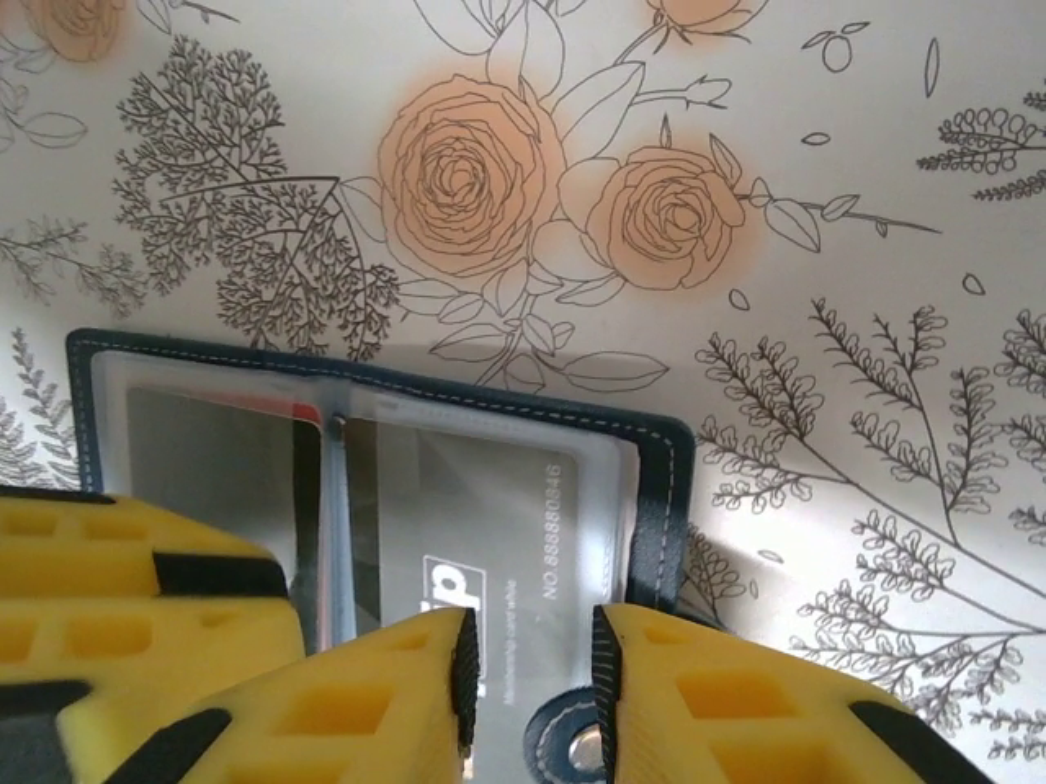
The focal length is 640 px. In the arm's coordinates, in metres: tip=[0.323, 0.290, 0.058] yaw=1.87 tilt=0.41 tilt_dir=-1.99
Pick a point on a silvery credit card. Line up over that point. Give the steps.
Silvery credit card: pixel (466, 518)
Going straight down, the gripper lands at: (581, 553)
Offset right in the image ≈ -0.024 m
Offset up in the image ≈ 0.005 m
Image right, in the arm's axes = (cos(yaw), sin(yaw)) = (cos(1.87), sin(1.87)) = (-0.295, 0.956)
Image up, in the arm's axes = (-sin(yaw), cos(yaw)) = (-0.956, -0.295)
Move = offset right * image right + offset up * image up = -0.024 * (-0.295, 0.956) + 0.005 * (-0.956, -0.295) = (0.002, -0.024) m
New position = tip + move = (0.323, 0.290) + (0.002, -0.024) = (0.325, 0.266) m
Distance to move = sqrt(0.002^2 + (-0.024)^2) = 0.024 m
Lined up before the move (within 0.02 m)? 0.024 >= 0.02, so no
